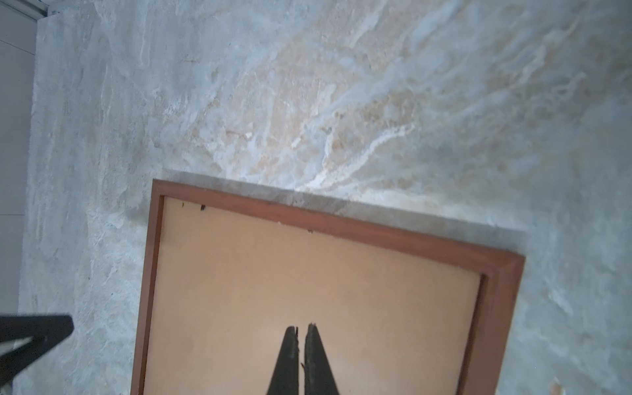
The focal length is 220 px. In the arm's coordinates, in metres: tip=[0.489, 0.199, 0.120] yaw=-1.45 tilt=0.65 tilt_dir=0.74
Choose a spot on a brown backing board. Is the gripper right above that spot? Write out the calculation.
Brown backing board: at (499, 265)
Going straight down, the gripper lands at: (350, 282)
Gap right in the image ≈ 0.093 m
Gap up in the image ≈ 0.023 m
Image right, in the arm's axes = (cos(yaw), sin(yaw)) = (cos(-1.45), sin(-1.45)) = (0.121, -0.993)
Image up, in the arm's axes = (-sin(yaw), cos(yaw)) = (0.993, 0.121)
Move = gap right × image right + gap up × image up = 0.093 × (0.121, -0.993) + 0.023 × (0.993, 0.121) = (0.034, -0.090) m
New position = tip + move = (0.489, 0.199) + (0.034, -0.090) = (0.523, 0.109) m
Distance to move = √(0.034² + (-0.090)²) = 0.096 m
Lined up (within 0.02 m)? 0.096 ≥ 0.02, so no
